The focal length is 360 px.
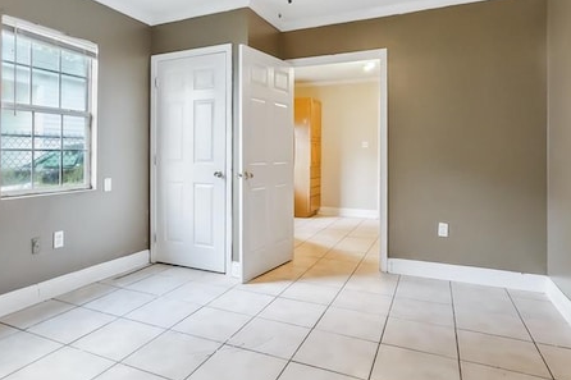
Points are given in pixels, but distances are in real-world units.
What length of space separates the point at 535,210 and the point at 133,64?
12.4 feet

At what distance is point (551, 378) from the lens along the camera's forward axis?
1.96 metres

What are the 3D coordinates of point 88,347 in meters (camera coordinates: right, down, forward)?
(-1.12, 0.89, 2.01)

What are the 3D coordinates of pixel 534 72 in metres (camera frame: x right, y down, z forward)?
(2.02, -0.98, 3.06)

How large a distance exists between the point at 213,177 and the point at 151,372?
71.7 inches

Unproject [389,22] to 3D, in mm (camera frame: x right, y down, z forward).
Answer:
(985, -1616, 3428)

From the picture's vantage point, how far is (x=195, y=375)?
1815 millimetres

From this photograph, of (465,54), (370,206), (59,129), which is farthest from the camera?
(370,206)

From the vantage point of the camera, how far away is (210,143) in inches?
130

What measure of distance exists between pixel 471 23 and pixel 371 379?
299 cm

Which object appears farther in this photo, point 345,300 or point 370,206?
point 370,206

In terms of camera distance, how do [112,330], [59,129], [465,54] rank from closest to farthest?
[112,330], [59,129], [465,54]

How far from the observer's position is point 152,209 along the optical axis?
358 centimetres

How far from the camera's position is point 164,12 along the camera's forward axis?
333cm

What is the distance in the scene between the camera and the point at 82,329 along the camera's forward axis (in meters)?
2.21

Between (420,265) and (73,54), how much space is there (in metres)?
3.58

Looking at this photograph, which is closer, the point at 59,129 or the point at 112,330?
the point at 112,330

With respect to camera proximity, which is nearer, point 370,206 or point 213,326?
point 213,326

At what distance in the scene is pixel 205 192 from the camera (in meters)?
3.35

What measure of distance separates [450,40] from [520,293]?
2216 millimetres

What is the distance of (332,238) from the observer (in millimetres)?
4909

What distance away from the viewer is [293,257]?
3.96 metres

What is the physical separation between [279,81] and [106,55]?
1635mm
